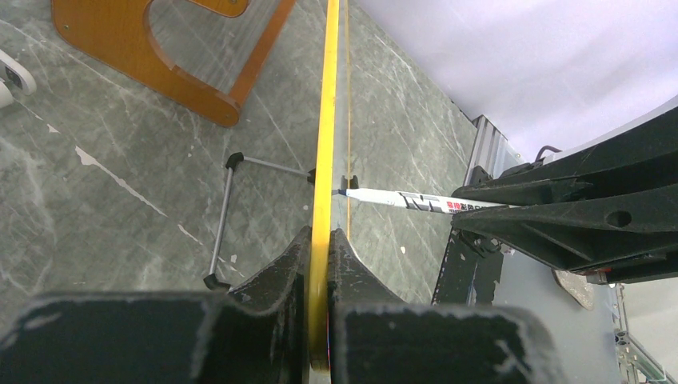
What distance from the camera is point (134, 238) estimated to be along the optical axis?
12.11 inches

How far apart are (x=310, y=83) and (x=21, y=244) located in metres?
0.392

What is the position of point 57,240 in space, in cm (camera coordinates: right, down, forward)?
(-22.7, 3.7, 27.6)

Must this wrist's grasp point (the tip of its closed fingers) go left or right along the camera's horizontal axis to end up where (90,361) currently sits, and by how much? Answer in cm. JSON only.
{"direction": "left", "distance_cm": 1.6}

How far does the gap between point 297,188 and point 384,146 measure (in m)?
0.197

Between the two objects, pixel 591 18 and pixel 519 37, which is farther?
pixel 519 37

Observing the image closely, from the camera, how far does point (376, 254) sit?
0.462 m

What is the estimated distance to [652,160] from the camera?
163mm

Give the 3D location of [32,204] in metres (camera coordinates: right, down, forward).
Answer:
(-0.247, 0.008, 0.276)

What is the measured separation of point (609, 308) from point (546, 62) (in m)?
0.579

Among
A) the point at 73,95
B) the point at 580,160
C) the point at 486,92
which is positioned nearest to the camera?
the point at 580,160

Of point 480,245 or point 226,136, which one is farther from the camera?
point 480,245

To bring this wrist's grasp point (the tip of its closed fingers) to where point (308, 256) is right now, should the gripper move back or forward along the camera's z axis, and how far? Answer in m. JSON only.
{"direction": "back", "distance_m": 0.040}

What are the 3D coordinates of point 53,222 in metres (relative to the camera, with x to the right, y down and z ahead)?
(-0.233, 0.023, 0.279)

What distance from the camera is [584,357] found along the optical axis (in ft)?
2.127

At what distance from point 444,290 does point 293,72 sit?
1.283 ft

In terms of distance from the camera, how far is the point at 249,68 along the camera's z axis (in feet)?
1.450

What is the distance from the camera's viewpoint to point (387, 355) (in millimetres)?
31

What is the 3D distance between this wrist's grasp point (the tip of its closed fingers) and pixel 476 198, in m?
0.113

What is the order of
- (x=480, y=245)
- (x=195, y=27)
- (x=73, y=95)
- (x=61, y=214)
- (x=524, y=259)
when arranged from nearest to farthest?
1. (x=61, y=214)
2. (x=73, y=95)
3. (x=195, y=27)
4. (x=480, y=245)
5. (x=524, y=259)

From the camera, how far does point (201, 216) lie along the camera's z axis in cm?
35.0

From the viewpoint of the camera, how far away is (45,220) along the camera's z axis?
0.277 m

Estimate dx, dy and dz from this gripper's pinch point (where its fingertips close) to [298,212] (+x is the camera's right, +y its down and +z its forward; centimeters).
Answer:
(-4.2, 0.5, 27.0)

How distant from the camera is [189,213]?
345 millimetres

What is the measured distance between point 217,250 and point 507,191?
0.268 meters

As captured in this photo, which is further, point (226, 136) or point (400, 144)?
point (400, 144)
